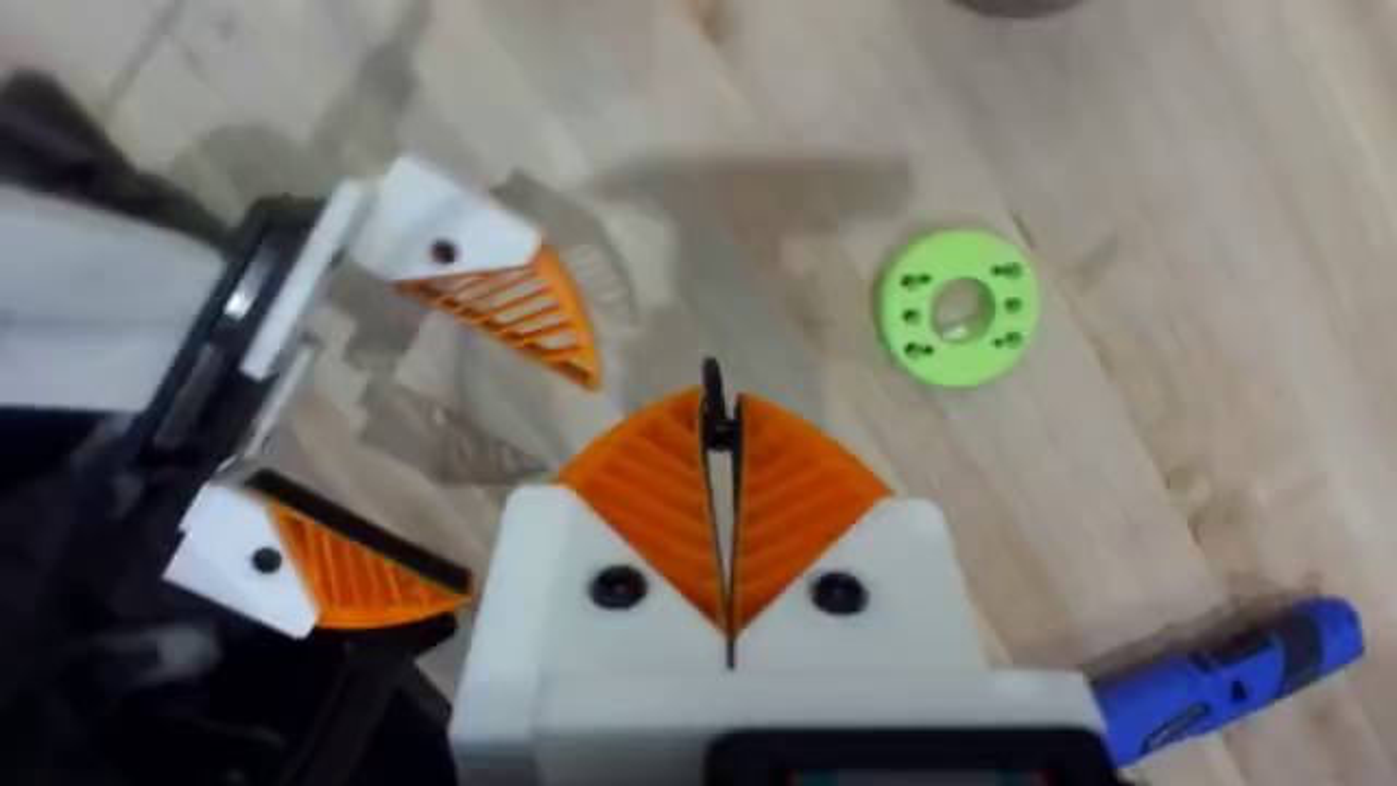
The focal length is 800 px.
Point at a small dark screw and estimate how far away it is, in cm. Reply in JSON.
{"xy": [618, 586], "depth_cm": 14.2}
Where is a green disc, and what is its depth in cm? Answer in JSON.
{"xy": [963, 265], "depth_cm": 43.4}
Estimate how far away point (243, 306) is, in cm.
24.7
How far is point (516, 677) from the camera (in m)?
0.123
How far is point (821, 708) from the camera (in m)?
0.107
